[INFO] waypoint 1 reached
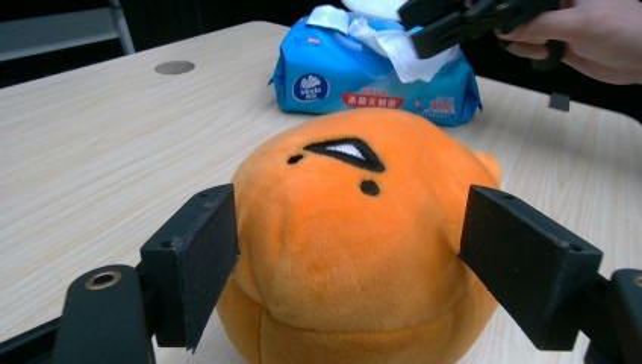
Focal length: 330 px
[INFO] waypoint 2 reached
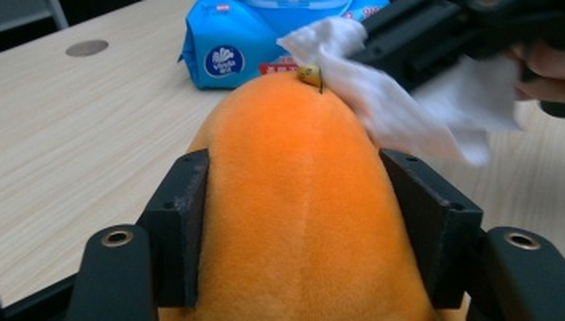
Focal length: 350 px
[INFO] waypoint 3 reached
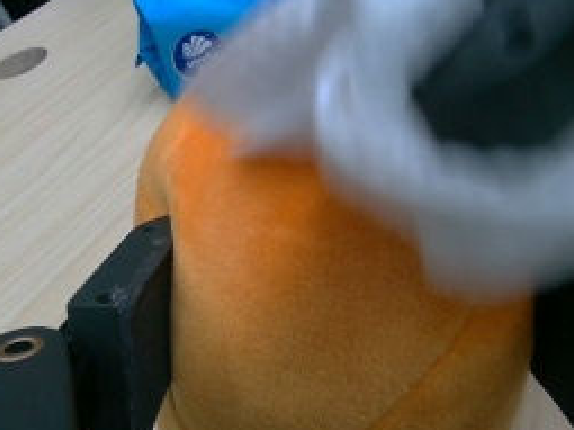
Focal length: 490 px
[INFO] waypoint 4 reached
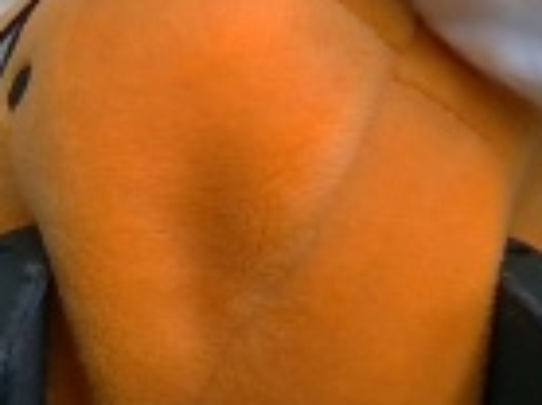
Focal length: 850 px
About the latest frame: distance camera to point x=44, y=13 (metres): 0.089
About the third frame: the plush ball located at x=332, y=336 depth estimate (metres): 0.072
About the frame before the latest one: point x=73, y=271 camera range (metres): 0.241
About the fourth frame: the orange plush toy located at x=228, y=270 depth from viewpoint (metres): 0.080
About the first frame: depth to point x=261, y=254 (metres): 0.089
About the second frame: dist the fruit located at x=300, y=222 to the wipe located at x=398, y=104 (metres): 0.062
